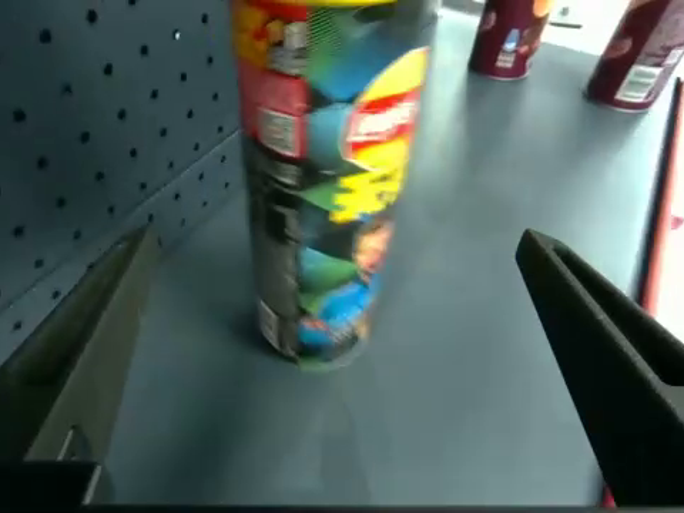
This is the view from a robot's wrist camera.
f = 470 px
How far off is pixel <289, 71> from whoever took this picture in centimetres? Round it. 15 centimetres
what is distance between pixel <289, 71> and pixel <460, 156>
(in centimetres) Round it. 31 centimetres
how far pixel <376, 337> from pixel <154, 141>
(in centimetres) Round it. 18 centimetres
